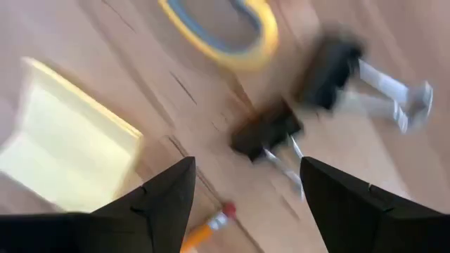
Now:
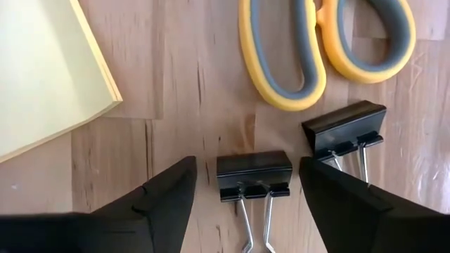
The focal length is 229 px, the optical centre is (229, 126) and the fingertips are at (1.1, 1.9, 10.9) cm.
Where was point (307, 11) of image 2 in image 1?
out of view
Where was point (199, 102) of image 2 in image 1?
[193, 101]
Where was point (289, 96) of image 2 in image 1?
[251, 52]
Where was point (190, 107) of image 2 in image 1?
[189, 108]
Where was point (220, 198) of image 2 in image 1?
[251, 162]
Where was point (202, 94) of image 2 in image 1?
[191, 94]
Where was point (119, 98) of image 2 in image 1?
[141, 133]
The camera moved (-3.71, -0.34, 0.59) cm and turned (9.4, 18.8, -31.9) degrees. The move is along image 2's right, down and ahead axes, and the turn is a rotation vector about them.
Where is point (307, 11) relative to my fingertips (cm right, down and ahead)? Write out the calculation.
In image 1: out of view, so can't triangulate
Depth by eye ≈ 9.7 cm
Right of the camera = (x - centre x) × depth / focal length = (307 - 229) × 9.7 / 229 = 3.3 cm
Down from the camera = (y - centre y) × depth / focal length = (11 - 126) × 9.7 / 229 = -4.9 cm
From the fingertips = (right, down, depth) - fingertips = (3.3, -4.9, 9.7) - (1.1, 1.9, 10.9) = (2.2, -6.8, -1.2) cm
Between the fingers? no
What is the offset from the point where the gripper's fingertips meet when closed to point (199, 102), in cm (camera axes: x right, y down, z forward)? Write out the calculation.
In image 1: (193, 101)
Lens distortion: small
With the camera's turn undone = (193, 101) rotated by (-9.4, -18.8, 31.9) degrees = (124, 98)
Shift in x = 124 - 199 = -75 px
Pixels from centre = 124 - 229 = -105 px
Depth = (focal length × move right - pixels from centre × move ahead) / shift = (229 × (-3.71) - (-105) × 0.59) / (-75) = (-849.59 - (-61.95)) / (-75) = -787.64 / (-75) = 10.5 cm
Right of the camera = (x - centre x) × depth / focal length = (199 - 229) × 10.5 / 229 = -1.4 cm
Down from the camera = (y - centre y) × depth / focal length = (102 - 126) × 10.5 / 229 = -1.1 cm
From the fingertips = (right, down, depth) - fingertips = (-1.4, -1.1, 10.5) - (1.1, 1.9, 10.9) = (-2.5, -3.0, -0.4) cm
Between the fingers? no
